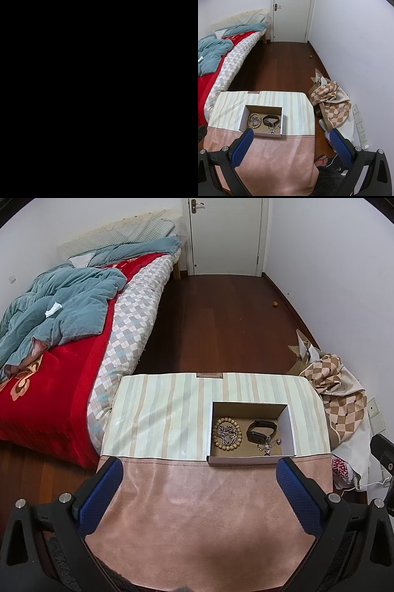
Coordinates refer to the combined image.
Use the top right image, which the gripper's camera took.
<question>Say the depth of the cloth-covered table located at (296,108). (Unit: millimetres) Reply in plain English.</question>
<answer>The cloth-covered table located at (296,108) sits about 465 millimetres away.</answer>
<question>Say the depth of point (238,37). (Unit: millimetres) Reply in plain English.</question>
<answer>Point (238,37) sits about 1021 millimetres away.</answer>
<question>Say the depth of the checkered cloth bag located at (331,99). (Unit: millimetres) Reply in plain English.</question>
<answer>The checkered cloth bag located at (331,99) sits about 779 millimetres away.</answer>
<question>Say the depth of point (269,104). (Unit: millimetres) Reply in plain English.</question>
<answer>Point (269,104) sits about 461 millimetres away.</answer>
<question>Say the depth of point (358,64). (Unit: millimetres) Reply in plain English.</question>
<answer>Point (358,64) sits about 649 millimetres away.</answer>
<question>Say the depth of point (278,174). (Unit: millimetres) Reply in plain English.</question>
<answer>Point (278,174) sits about 275 millimetres away.</answer>
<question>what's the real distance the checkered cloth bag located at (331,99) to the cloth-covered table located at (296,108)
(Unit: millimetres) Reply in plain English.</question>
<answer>Estimated: 443 millimetres.</answer>
